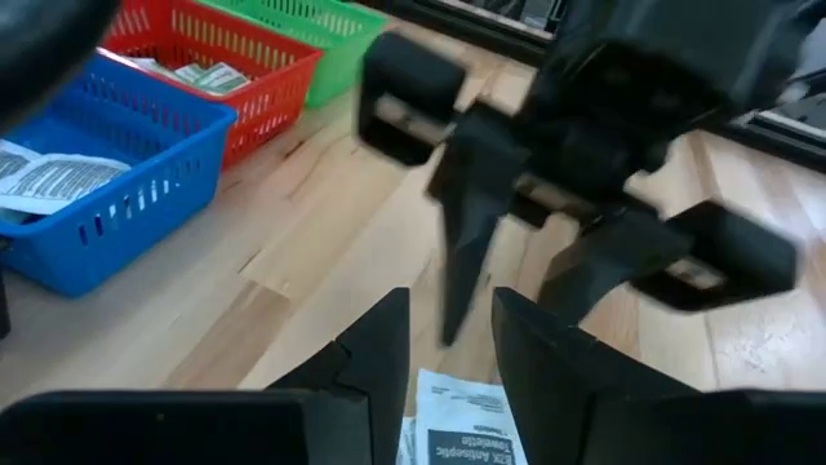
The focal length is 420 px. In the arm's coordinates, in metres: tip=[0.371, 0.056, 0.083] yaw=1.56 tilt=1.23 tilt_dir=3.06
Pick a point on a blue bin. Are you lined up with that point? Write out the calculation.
Blue bin: pixel (119, 116)
Where the gripper would land, going straight down: (400, 458)
Offset right in the picture ≈ -0.178 m
Offset up in the picture ≈ 0.159 m
Picture right, in the arm's axes = (cos(yaw), sin(yaw)) = (cos(1.56), sin(1.56)) = (0.011, 1.000)
Picture up, in the arm's axes = (-sin(yaw), cos(yaw)) = (-1.000, 0.011)
Move = offset right × picture right + offset up × picture up = -0.178 × (0.011, 1.000) + 0.159 × (-1.000, 0.011) = (-0.161, -0.176) m
Target = tip + move = (0.371, 0.056) + (-0.161, -0.176) = (0.210, -0.120) m
Distance to move = √((-0.161)² + (-0.176)²) = 0.239 m
Lined up (within 0.02 m)? 0.239 ≥ 0.02, so no
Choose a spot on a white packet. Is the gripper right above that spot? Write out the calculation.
White packet: pixel (466, 426)
Where the gripper would land, going straight down: (400, 458)
Offset right in the picture ≈ 0.028 m
Offset up in the picture ≈ 0.014 m
Picture right, in the arm's axes = (cos(yaw), sin(yaw)) = (cos(1.56), sin(1.56)) = (0.011, 1.000)
Picture up, in the arm's axes = (-sin(yaw), cos(yaw)) = (-1.000, 0.011)
Move = offset right × picture right + offset up × picture up = 0.028 × (0.011, 1.000) + 0.014 × (-1.000, 0.011) = (-0.014, 0.028) m
Target = tip + move = (0.371, 0.056) + (-0.014, 0.028) = (0.357, 0.084) m
Distance to move = √((-0.014)² + 0.028²) = 0.031 m
Lined up (within 0.02 m)? 0.031 ≥ 0.02, so no
